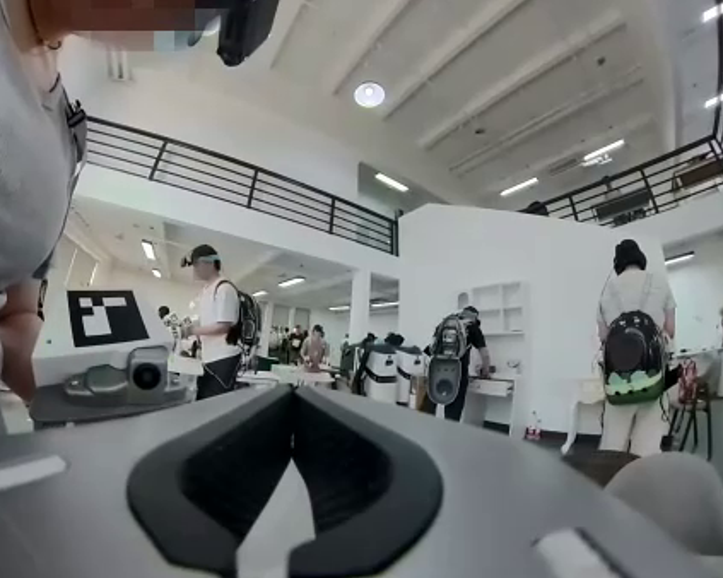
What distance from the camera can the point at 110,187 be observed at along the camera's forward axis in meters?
2.103

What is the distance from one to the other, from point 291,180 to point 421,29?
146.99 inches

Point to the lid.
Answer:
(270, 539)

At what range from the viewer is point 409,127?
5.710m

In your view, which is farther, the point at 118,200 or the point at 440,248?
the point at 440,248

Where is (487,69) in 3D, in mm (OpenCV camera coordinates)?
(2801, -4197, 4023)

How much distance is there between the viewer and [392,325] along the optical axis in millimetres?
7017

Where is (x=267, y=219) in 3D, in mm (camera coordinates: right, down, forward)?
(-1340, -1002, 3451)

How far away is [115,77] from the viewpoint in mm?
2216

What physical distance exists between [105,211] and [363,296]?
4242 millimetres

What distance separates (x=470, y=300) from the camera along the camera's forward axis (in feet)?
12.155

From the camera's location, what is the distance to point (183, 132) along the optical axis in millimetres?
2945

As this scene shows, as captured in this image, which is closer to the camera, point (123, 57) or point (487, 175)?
point (123, 57)

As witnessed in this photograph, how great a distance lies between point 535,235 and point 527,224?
0.612 feet

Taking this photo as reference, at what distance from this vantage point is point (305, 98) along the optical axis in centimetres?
440.4

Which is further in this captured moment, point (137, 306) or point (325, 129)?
point (325, 129)

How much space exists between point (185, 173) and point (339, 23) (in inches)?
149.64

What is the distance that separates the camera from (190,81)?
3030 mm
